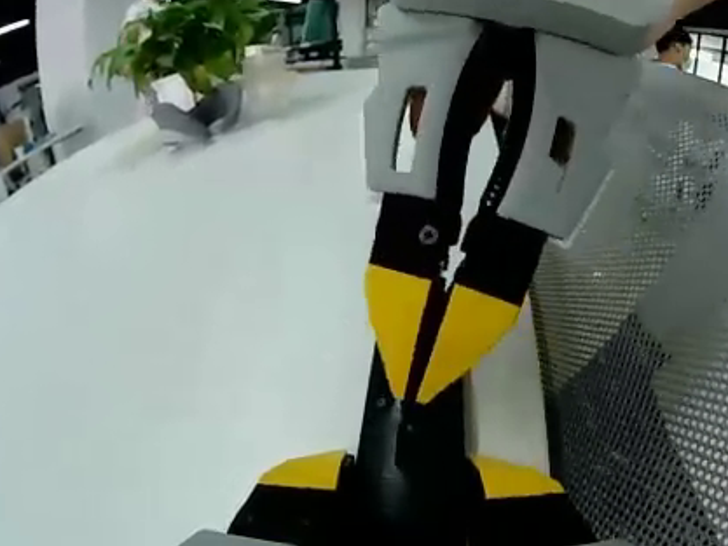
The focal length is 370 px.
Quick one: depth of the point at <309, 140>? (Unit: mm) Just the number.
485
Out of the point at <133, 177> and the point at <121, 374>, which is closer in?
point at <121, 374>
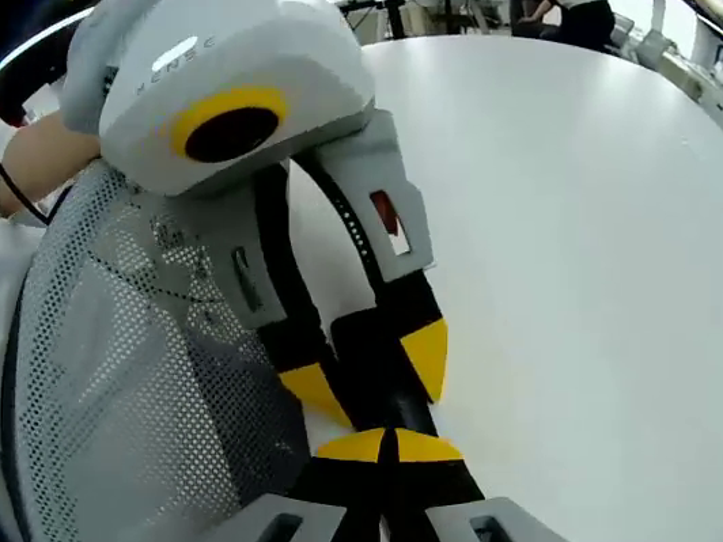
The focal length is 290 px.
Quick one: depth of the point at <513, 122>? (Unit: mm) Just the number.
246
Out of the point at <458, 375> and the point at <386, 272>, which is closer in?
point at <386, 272>
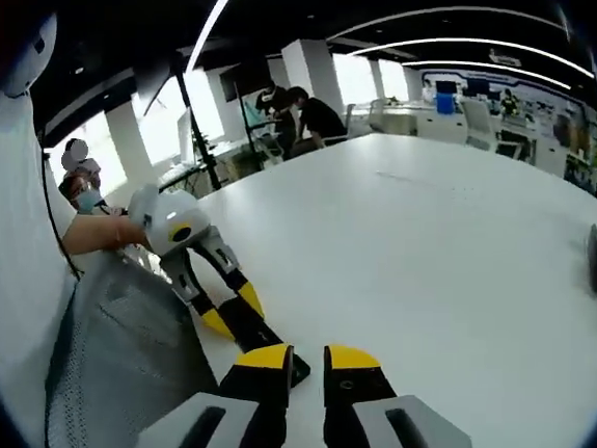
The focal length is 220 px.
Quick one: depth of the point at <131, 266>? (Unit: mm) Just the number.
270
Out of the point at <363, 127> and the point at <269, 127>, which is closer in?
point at <269, 127>
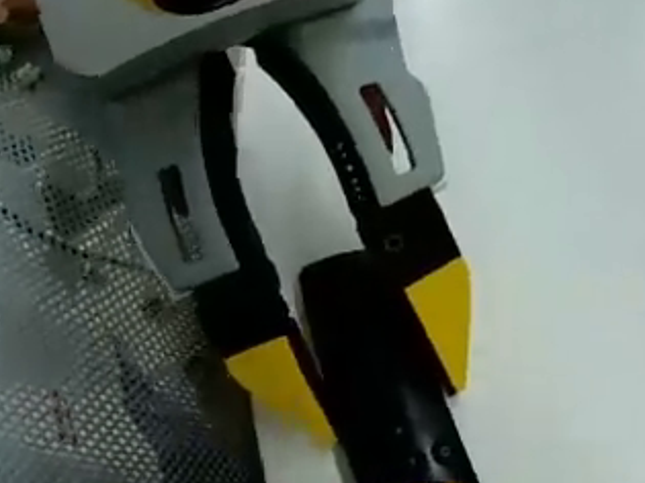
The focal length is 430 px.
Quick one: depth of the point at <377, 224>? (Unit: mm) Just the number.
122
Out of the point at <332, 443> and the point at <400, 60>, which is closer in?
point at <400, 60>
